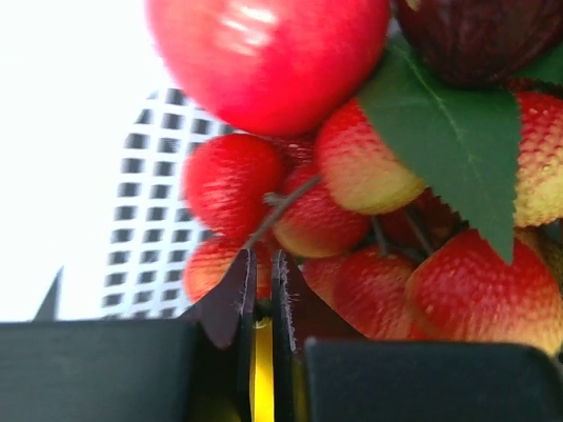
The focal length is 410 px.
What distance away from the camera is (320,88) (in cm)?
11.8

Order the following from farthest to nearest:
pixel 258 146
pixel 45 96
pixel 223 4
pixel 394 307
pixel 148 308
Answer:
1. pixel 45 96
2. pixel 148 308
3. pixel 258 146
4. pixel 394 307
5. pixel 223 4

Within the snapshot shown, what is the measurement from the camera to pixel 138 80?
6.27 inches

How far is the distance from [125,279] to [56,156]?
0.655 feet

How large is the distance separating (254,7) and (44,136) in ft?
0.88

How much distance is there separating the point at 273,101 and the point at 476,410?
0.341ft

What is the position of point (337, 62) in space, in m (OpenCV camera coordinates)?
(0.015, -0.041, 0.113)

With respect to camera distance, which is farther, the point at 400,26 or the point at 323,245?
the point at 323,245

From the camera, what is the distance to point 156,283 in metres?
0.19

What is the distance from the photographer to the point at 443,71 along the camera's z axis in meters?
0.10

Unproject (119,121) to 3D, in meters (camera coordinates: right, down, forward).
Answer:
(-0.064, -0.035, 0.161)

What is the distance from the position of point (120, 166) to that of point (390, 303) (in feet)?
0.38

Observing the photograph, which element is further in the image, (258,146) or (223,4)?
(258,146)

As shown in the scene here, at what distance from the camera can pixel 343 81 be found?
119 millimetres

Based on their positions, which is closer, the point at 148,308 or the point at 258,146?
the point at 258,146

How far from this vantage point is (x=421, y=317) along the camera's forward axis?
0.11m

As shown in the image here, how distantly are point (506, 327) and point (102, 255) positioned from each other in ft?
0.49

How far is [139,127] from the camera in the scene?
166mm

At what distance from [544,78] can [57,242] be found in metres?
0.42

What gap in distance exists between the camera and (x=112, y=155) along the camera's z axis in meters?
0.16

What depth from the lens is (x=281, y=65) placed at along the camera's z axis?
11.2 centimetres

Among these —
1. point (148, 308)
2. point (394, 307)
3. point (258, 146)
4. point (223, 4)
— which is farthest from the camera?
point (148, 308)

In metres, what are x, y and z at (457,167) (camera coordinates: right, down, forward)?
(0.041, -0.010, 0.096)
